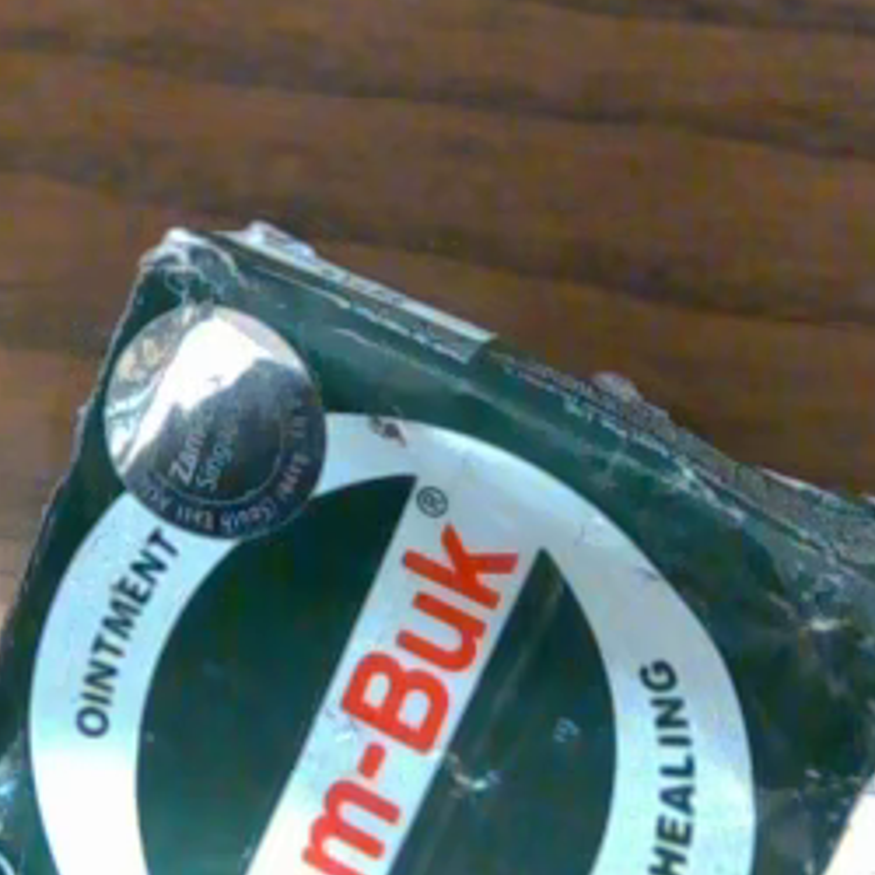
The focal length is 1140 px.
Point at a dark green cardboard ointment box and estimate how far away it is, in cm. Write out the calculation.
Location: (449, 652)
Endpoints: (40, 543), (836, 842)
Span in the image = √((836 − 40)² + (842 − 543)²) = 850 px
Physical span ≈ 6.1 cm
Distance from the camera = focal length × physical span / span in the image = 1140 × 6.1 / 850 = 8.2 cm
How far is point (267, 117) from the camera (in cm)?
10.8
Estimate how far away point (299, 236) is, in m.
0.11
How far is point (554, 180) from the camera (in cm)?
10.3
